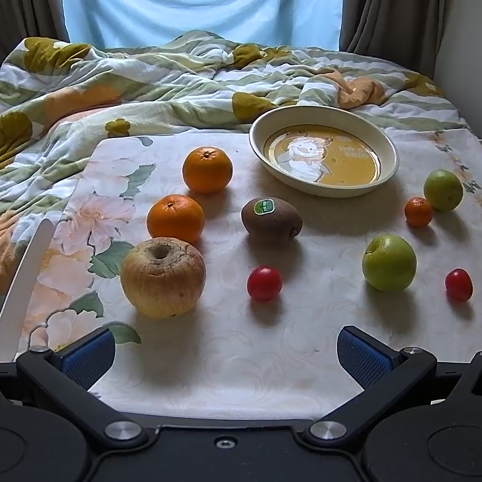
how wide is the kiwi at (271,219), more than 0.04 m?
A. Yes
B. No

A. Yes

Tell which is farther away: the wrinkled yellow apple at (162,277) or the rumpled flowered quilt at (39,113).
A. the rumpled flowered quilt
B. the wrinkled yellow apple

A. the rumpled flowered quilt

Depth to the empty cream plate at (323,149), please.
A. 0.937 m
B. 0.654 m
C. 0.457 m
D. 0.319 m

C. 0.457 m

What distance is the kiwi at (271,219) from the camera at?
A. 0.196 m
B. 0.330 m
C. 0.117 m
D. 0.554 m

B. 0.330 m

